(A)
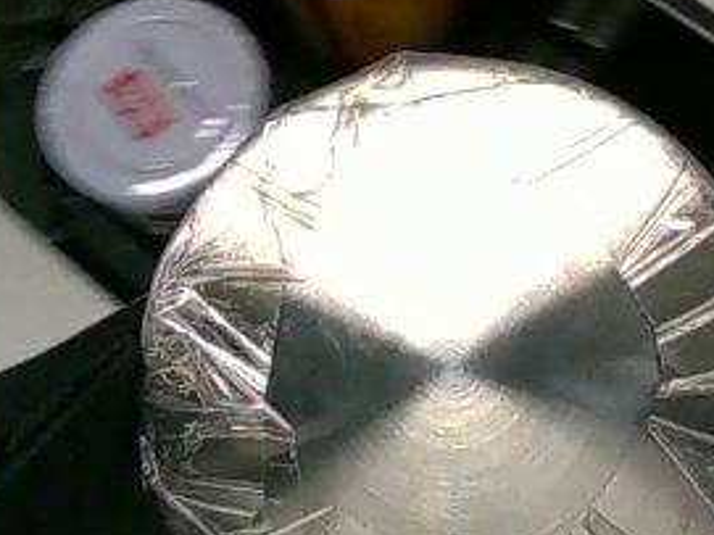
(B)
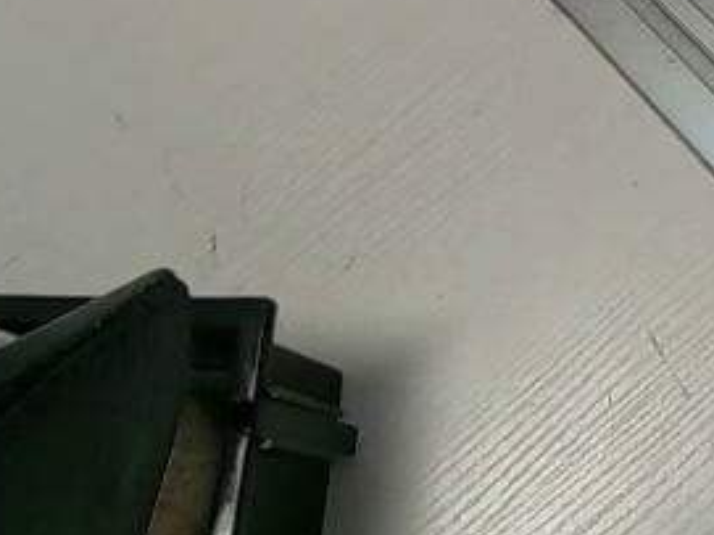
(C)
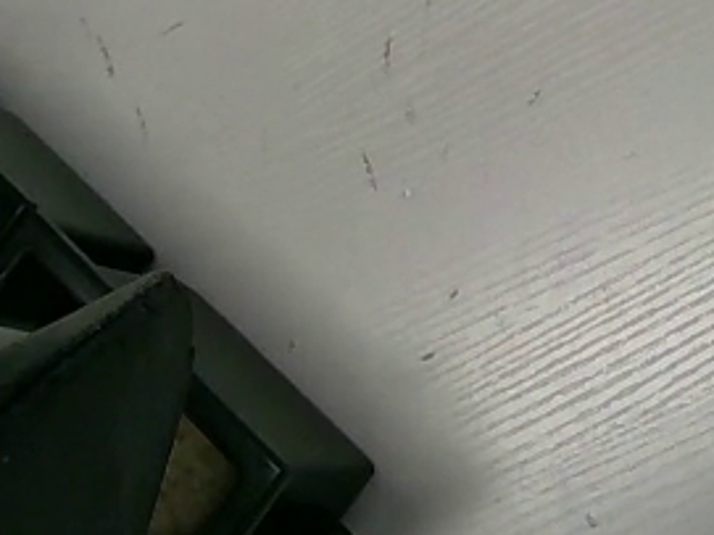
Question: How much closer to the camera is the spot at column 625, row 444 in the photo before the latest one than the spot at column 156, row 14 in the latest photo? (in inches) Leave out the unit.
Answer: 3

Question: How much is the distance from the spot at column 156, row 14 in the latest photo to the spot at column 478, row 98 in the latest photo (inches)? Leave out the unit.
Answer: 6

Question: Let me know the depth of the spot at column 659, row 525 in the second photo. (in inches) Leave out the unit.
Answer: 13

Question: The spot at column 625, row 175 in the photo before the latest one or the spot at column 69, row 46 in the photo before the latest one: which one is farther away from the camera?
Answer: spot at column 69, row 46 in the photo before the latest one

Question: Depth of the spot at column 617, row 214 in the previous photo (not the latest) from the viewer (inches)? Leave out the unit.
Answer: 14

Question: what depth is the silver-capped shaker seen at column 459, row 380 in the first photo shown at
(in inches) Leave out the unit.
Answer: 4

